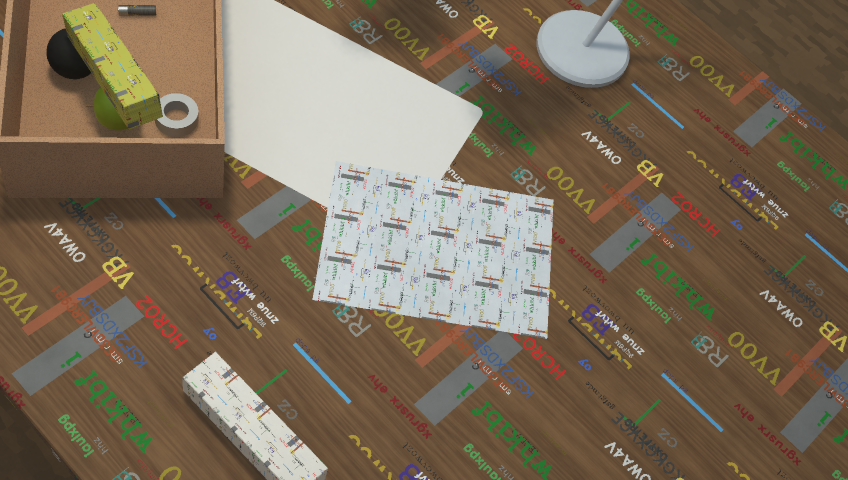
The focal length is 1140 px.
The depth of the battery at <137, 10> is 1.57m.
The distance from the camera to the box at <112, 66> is 1.37m.
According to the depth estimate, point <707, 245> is 1.55m from the camera.
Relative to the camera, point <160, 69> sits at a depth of 1.54m.
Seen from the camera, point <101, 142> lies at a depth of 1.33m.
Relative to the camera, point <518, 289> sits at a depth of 1.46m.
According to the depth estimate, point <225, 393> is 1.28m from the camera.
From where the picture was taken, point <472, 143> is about 1.57m away.
